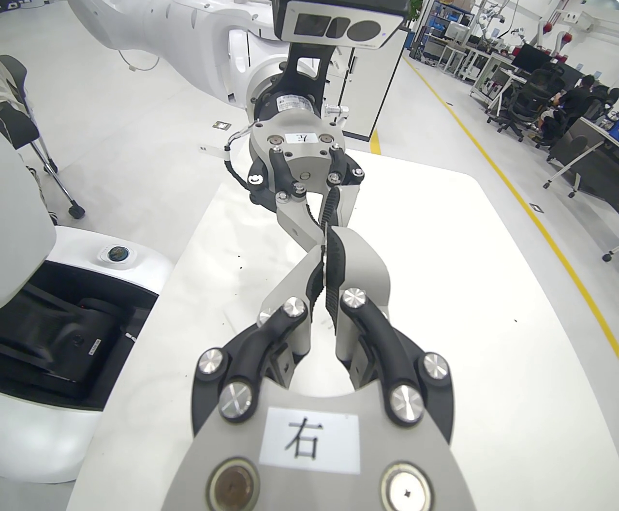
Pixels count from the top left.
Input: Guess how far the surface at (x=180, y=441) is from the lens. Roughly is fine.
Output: 18 centimetres
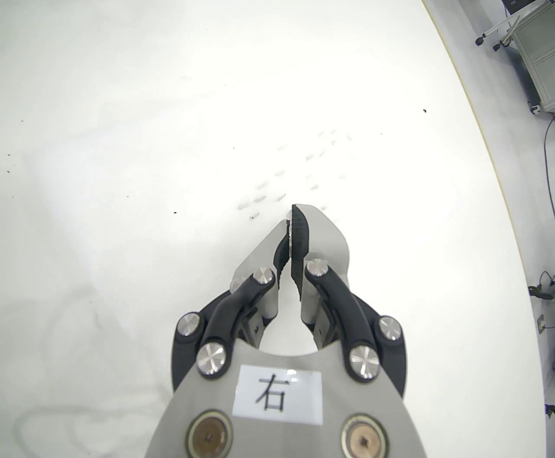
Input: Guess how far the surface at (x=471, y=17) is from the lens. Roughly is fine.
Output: 187 centimetres
